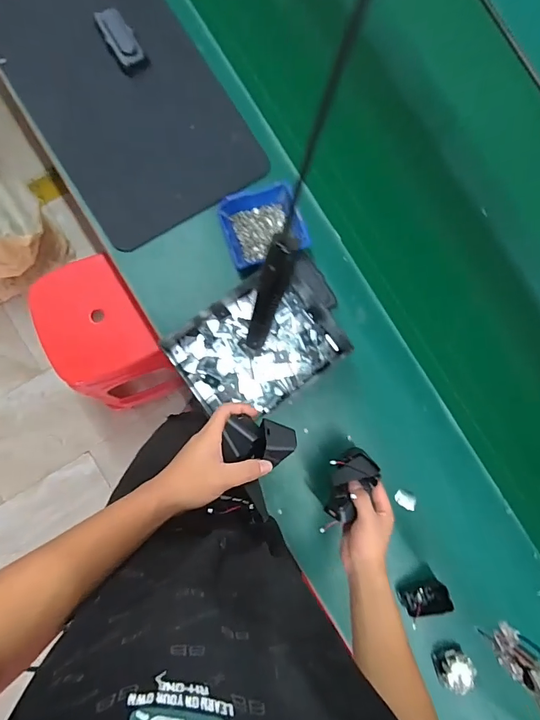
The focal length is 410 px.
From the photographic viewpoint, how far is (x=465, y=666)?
0.64 meters

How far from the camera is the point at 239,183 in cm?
69.4

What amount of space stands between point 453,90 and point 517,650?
92.3 cm

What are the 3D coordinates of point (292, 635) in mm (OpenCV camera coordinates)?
(18, 223, 335)

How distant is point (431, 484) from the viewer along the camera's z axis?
2.394 ft

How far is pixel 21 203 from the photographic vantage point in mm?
1191

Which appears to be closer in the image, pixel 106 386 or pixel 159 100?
pixel 159 100

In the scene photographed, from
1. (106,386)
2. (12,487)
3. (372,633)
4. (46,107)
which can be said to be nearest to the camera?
(372,633)

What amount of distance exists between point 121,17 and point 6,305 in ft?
3.23

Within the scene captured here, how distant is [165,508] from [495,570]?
1.965 ft

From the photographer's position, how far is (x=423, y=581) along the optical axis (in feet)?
2.20

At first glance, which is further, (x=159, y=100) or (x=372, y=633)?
(x=159, y=100)

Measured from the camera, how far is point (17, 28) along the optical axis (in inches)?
26.91

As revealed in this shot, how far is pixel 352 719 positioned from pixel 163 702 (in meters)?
0.15

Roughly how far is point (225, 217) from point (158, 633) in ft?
1.92

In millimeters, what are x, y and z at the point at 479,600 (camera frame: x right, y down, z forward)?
(358, 411, 708)

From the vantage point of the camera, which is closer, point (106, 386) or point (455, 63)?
point (455, 63)

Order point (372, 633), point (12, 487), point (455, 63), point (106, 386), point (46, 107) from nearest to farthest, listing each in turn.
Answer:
point (372, 633) → point (46, 107) → point (455, 63) → point (106, 386) → point (12, 487)

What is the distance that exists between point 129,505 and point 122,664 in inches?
7.52

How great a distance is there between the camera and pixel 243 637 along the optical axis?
0.27 meters

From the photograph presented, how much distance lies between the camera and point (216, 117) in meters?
0.69

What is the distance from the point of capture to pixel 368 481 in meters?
0.58

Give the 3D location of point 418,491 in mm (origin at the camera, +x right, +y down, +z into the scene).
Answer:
(265, 235, 741)
